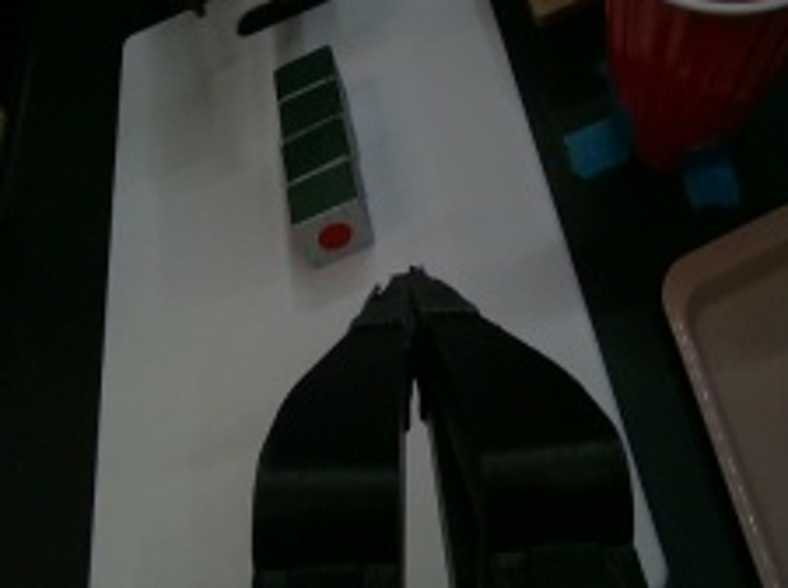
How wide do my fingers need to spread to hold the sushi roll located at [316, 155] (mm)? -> 38 millimetres.
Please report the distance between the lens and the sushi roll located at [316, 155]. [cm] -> 28.5 centimetres.
